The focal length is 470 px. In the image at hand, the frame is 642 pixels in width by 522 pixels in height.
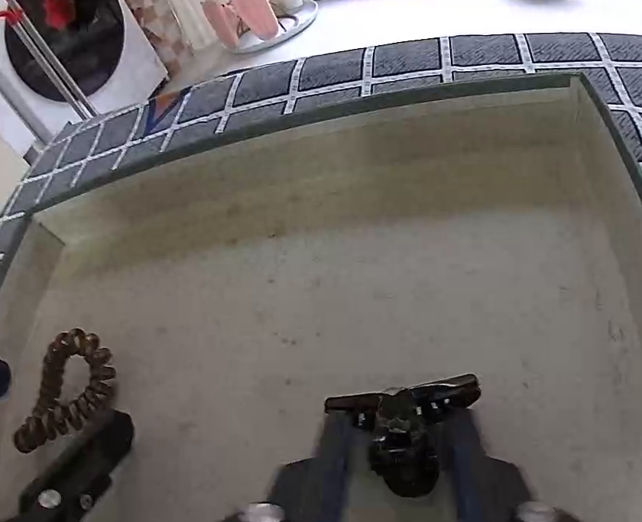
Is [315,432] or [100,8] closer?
[315,432]

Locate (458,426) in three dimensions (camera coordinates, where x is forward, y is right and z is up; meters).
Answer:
(0.103, 0.032, -0.039)

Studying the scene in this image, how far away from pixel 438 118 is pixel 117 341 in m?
0.160

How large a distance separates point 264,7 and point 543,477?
1685mm

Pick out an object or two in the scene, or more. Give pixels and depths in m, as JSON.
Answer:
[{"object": "black hair clip", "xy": [403, 424], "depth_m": 0.111}]

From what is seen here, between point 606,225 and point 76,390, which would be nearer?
point 606,225

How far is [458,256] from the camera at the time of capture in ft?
0.514

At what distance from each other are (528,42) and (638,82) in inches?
2.57

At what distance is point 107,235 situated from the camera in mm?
229

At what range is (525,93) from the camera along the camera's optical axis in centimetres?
15.4

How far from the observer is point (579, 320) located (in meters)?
0.128

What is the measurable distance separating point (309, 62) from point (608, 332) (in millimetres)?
224

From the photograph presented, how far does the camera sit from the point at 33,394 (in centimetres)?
19.5

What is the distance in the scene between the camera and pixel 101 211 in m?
0.224

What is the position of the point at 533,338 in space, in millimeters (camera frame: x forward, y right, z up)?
(131, 64, -23)

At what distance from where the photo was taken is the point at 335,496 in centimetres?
8.2

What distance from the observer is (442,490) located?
11.4cm
